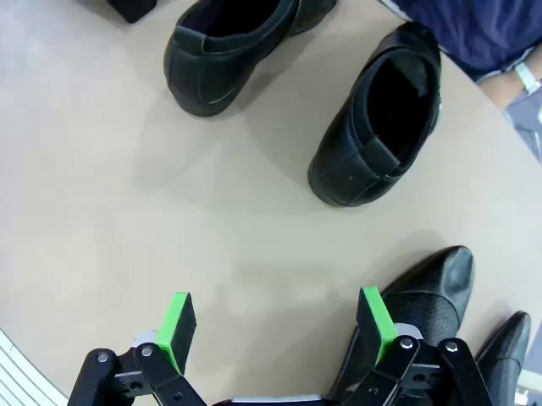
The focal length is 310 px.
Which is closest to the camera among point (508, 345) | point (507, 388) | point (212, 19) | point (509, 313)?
point (212, 19)

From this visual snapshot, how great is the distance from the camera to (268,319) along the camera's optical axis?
0.842 ft

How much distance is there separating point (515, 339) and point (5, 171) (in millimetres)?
599

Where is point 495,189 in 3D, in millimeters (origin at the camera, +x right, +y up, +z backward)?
(284, 24, -316)

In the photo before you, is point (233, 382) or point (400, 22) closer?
point (233, 382)

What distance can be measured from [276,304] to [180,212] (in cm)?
11.5

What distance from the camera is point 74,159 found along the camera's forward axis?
25.0 cm

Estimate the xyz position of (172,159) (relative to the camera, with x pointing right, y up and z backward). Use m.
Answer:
(-0.088, 0.045, -0.265)

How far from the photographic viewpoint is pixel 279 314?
0.848 ft

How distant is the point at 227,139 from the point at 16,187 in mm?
226

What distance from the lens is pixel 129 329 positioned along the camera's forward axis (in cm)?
23.7

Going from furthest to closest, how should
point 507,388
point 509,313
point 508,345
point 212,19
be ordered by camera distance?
1. point 509,313
2. point 508,345
3. point 507,388
4. point 212,19

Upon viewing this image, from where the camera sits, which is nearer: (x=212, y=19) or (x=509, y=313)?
(x=212, y=19)

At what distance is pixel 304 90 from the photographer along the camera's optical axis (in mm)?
293

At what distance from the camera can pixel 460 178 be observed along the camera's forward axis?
12.12 inches

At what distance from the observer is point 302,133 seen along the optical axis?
0.29 metres

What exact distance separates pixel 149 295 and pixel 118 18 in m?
0.31

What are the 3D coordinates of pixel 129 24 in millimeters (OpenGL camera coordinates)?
(-160, 210, -278)

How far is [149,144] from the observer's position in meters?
0.26

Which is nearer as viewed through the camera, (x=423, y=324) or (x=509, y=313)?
(x=423, y=324)

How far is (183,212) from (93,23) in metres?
0.26

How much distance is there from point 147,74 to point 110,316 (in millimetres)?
235

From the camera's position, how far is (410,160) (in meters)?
0.21
